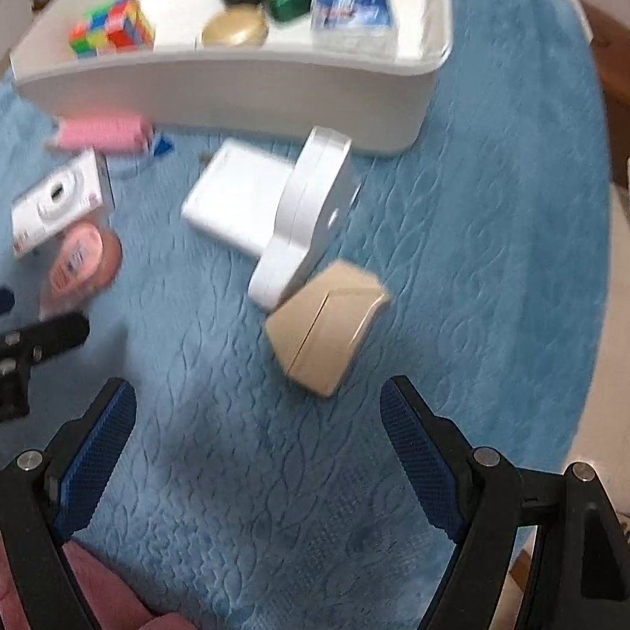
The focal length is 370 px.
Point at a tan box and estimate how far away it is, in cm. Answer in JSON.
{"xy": [327, 330], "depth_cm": 16.3}
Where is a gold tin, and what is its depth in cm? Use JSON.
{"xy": [234, 28], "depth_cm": 24.2}
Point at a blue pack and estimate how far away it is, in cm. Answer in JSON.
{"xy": [353, 3], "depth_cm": 20.1}
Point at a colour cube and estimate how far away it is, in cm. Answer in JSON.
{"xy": [111, 25], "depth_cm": 22.6}
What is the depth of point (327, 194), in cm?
15.1
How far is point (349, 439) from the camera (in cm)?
17.1
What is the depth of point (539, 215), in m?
0.173
